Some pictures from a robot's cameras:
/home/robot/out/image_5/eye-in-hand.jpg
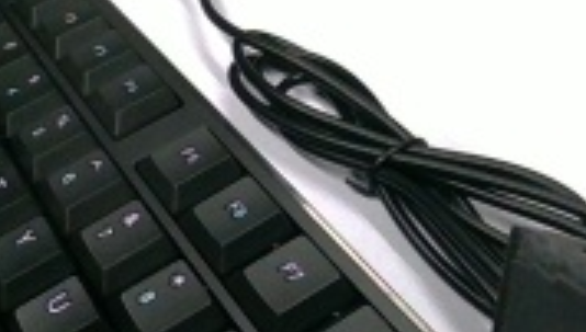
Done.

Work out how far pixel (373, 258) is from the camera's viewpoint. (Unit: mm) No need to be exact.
162 millimetres.

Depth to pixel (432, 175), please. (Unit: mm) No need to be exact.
164 millimetres.

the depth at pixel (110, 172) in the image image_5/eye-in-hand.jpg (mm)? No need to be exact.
153 millimetres.

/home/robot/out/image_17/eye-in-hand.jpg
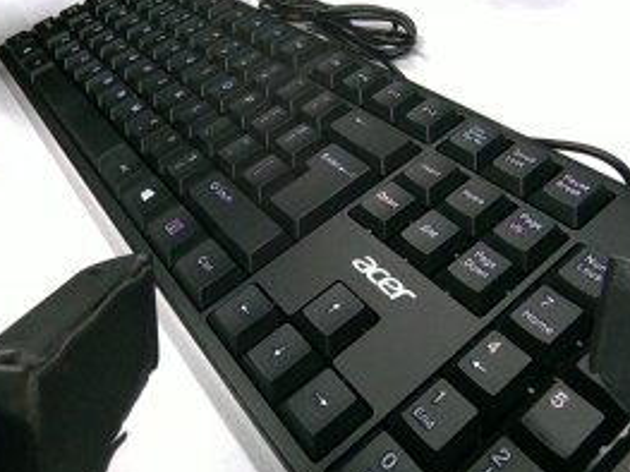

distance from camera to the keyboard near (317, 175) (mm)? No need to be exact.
182 millimetres.

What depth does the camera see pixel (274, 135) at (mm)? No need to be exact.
206 millimetres.

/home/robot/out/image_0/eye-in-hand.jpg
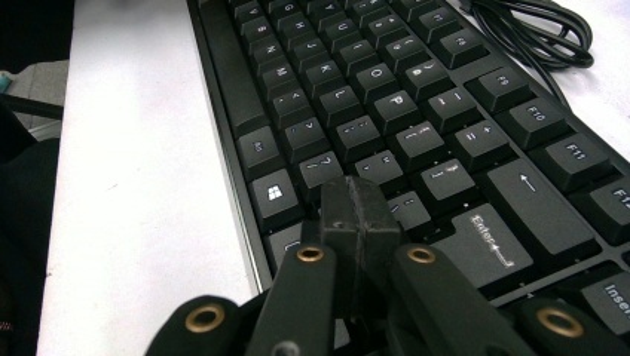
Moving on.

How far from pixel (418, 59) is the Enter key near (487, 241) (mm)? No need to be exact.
85 millimetres.

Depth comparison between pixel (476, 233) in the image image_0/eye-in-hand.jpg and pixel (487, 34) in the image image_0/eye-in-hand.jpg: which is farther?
Pixel (487, 34) in the image image_0/eye-in-hand.jpg.

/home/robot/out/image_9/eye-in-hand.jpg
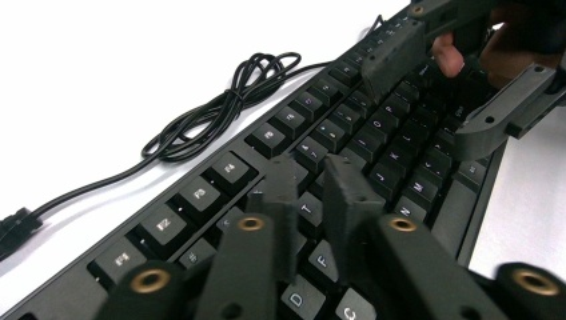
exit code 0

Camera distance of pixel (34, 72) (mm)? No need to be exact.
181 millimetres.

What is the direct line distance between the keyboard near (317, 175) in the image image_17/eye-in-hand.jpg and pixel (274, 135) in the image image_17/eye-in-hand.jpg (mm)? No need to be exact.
35 millimetres.

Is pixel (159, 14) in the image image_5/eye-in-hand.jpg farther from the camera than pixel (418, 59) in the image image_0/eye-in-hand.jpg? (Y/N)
Y.

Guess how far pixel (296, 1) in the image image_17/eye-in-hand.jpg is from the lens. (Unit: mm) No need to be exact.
313 millimetres.

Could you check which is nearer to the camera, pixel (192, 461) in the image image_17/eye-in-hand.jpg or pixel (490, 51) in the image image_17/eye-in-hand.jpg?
Pixel (192, 461) in the image image_17/eye-in-hand.jpg.

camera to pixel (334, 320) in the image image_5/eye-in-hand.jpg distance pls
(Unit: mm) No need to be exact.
128 millimetres.

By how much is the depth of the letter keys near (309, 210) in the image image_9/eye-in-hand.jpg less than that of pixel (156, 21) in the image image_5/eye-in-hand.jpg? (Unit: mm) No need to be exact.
95 millimetres.

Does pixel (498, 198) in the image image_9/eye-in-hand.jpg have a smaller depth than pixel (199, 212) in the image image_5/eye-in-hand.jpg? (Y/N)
N.

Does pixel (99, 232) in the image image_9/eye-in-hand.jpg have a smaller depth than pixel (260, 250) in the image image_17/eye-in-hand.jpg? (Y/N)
Y.

